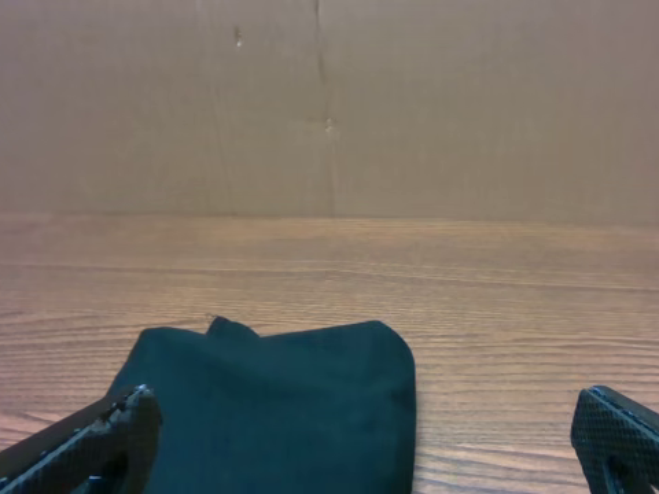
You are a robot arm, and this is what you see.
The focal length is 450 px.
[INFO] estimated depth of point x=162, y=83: 588 mm
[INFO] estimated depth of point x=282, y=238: 593 mm
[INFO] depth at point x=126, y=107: 614 mm
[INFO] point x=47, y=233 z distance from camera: 646 mm
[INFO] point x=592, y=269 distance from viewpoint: 472 mm
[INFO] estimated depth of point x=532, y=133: 539 mm
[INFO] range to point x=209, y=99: 589 mm
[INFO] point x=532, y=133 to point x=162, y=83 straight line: 476 mm
